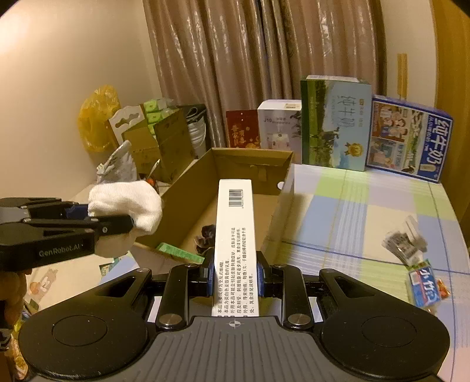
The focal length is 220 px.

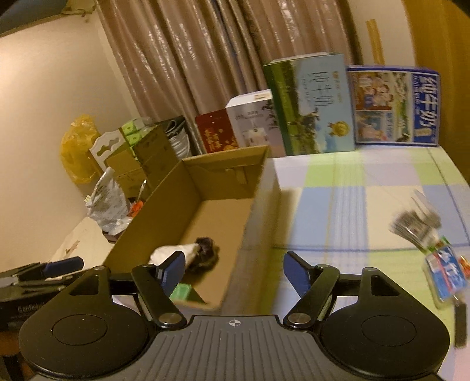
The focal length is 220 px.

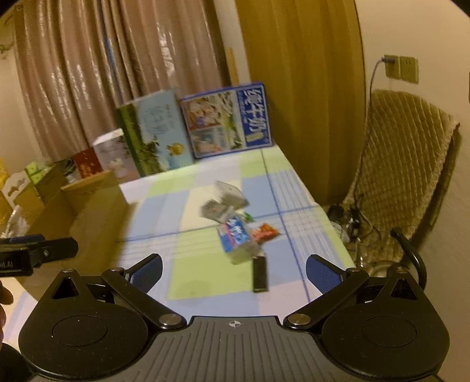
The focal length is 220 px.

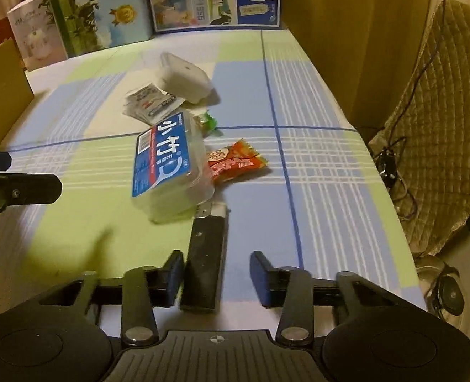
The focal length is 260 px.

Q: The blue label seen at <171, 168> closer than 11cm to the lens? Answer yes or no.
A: no
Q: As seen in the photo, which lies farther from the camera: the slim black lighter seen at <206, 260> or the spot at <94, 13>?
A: the spot at <94, 13>
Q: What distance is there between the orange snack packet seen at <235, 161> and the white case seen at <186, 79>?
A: 11.7cm
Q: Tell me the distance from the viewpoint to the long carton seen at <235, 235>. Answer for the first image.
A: 12.8cm
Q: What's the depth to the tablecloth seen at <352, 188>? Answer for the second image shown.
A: 43.4cm
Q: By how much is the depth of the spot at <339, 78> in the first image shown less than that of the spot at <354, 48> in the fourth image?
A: 11.8cm
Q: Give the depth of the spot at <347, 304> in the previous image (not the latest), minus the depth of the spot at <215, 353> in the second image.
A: 2.1cm
